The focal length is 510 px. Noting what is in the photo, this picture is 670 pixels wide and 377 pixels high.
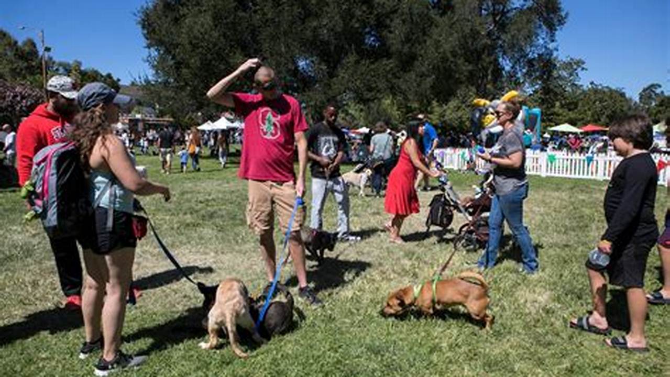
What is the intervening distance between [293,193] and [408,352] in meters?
1.73

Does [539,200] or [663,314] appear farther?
[539,200]

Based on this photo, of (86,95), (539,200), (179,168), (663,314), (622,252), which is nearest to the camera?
(86,95)

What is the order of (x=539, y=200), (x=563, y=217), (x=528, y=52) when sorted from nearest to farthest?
(x=563, y=217) → (x=539, y=200) → (x=528, y=52)

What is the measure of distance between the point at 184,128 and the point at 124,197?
46.6 metres

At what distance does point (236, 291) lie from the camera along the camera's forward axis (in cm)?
362

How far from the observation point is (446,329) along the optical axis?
4078mm

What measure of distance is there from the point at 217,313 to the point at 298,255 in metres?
1.23

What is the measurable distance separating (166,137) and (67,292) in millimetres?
15497

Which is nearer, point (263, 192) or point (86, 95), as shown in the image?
point (86, 95)

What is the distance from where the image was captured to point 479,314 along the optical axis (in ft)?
13.3

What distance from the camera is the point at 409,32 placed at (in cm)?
2570

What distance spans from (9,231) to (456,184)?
10854 mm

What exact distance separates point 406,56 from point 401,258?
21.5 meters

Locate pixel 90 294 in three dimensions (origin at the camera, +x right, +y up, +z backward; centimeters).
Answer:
(-165, -71, -342)

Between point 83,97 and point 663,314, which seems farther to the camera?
point 663,314

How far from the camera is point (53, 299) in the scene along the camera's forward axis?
4852 millimetres

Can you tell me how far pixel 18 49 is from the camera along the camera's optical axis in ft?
212

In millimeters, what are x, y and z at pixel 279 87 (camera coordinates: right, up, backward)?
(-502, 912, -4578)

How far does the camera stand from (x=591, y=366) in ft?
11.5

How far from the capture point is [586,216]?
936 cm

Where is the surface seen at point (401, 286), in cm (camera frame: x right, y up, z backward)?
(69, -101, -524)

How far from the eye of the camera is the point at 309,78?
25.8 meters
